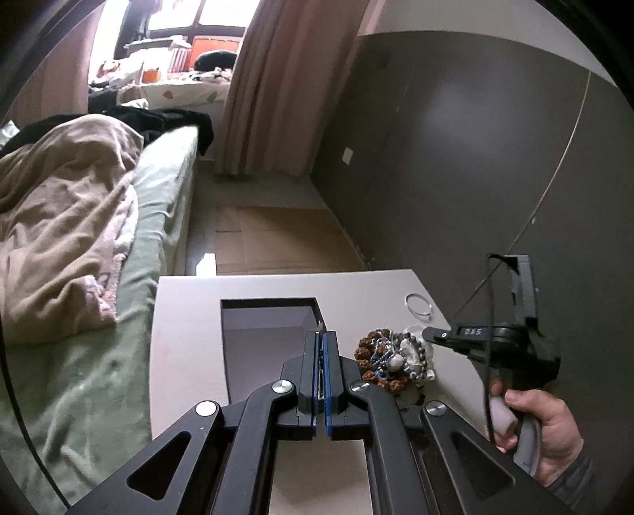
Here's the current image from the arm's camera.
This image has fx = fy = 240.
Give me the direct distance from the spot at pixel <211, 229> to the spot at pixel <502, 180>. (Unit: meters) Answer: 1.139
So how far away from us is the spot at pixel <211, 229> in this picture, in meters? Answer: 1.029
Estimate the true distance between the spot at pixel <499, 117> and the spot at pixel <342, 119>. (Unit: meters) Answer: 0.982
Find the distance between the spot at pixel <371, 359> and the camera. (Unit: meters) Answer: 0.265
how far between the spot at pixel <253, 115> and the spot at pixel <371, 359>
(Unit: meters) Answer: 1.416
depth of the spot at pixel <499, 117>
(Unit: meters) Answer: 0.461
